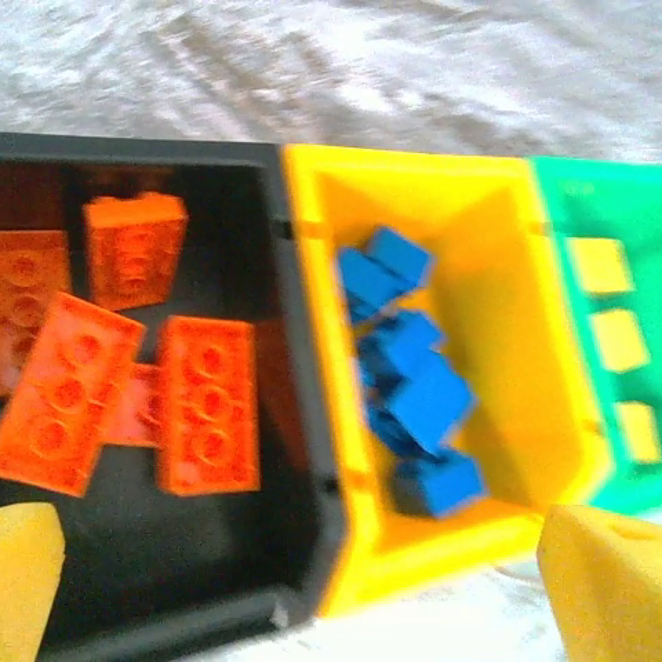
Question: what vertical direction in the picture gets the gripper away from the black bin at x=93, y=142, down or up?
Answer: down

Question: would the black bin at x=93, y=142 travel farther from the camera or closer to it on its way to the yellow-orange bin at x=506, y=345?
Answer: farther

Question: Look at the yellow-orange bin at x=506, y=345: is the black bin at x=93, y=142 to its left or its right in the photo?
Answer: left

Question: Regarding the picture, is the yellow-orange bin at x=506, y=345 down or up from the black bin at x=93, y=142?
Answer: down

